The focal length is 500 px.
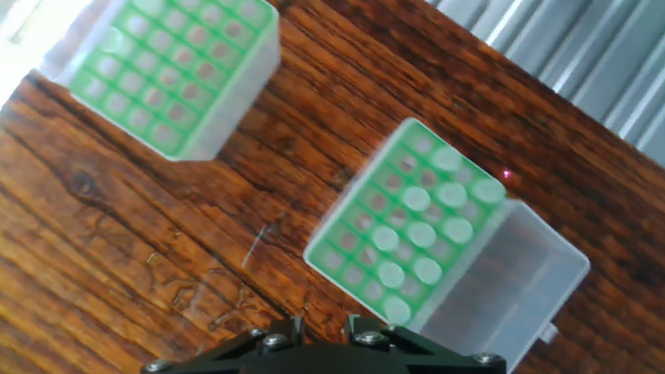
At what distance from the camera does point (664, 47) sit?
49.2 centimetres

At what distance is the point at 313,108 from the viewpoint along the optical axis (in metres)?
0.47

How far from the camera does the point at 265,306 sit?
47.4 cm

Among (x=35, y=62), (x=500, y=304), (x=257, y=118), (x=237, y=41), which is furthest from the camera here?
(x=257, y=118)

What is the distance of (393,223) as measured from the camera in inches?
13.45

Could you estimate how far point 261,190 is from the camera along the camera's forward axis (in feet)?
1.55

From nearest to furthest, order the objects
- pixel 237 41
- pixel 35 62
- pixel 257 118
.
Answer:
pixel 237 41 < pixel 35 62 < pixel 257 118

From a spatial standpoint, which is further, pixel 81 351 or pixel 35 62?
pixel 81 351

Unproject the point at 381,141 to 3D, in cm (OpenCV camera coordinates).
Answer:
(4.7, -4.3, 47.7)

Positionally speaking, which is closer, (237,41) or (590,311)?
(237,41)

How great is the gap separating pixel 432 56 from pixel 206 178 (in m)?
0.24

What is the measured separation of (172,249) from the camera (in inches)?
18.49

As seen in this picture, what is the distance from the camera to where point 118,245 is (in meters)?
0.47

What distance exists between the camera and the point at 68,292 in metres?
0.47

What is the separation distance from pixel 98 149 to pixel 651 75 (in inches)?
20.92

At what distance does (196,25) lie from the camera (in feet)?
1.10

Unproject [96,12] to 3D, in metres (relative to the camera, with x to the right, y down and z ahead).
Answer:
(-0.198, -0.146, 0.425)

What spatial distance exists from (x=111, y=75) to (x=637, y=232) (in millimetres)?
482

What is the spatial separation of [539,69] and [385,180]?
0.791ft

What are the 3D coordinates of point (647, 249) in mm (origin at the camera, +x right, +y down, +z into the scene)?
(306, 61, 490)

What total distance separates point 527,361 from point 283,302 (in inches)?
9.50

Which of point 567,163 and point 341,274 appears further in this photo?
point 567,163

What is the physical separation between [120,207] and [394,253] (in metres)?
0.27
